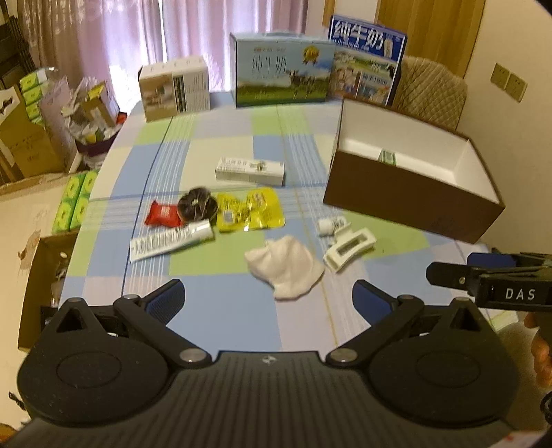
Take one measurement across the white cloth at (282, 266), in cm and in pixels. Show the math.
Physical span ≈ 6.7 cm
Opposite edges: (266, 281), (304, 246)
Span in pixels = sqrt((304 - 266)^2 + (281 - 246)^2) = 52 px
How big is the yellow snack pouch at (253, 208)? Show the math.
Physical span ≈ 10.4 cm
Opposite edges: (217, 213), (280, 206)
Span in pixels = sqrt((280 - 217)^2 + (213 - 206)^2) = 63 px
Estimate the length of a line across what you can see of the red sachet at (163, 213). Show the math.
Physical span ≈ 3.6 cm
Opposite edges: (162, 226), (165, 204)
Span in pixels = sqrt((165 - 162)^2 + (226 - 204)^2) = 22 px
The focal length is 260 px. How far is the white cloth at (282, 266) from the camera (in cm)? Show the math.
Distance from the camera = focal length * physical span / span in pixels = 260 * 6.7 / 52 = 33.5 cm
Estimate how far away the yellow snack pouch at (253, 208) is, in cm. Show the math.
Distance from the camera = focal length * physical span / span in pixels = 260 * 10.4 / 63 = 42.9 cm
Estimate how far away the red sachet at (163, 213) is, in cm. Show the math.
Distance from the camera = focal length * physical span / span in pixels = 260 * 3.6 / 22 = 42.5 cm
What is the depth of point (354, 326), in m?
0.315
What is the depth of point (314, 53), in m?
0.585
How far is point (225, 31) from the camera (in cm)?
124.3
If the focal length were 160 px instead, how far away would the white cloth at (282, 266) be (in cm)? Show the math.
Distance from the camera = focal length * physical span / span in pixels = 160 * 6.7 / 52 = 20.6 cm
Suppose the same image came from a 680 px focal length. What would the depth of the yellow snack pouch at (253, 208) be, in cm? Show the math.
Distance from the camera = focal length * physical span / span in pixels = 680 * 10.4 / 63 = 112.3 cm
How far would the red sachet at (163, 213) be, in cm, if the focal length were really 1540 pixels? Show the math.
Distance from the camera = focal length * physical span / span in pixels = 1540 * 3.6 / 22 = 252.0 cm
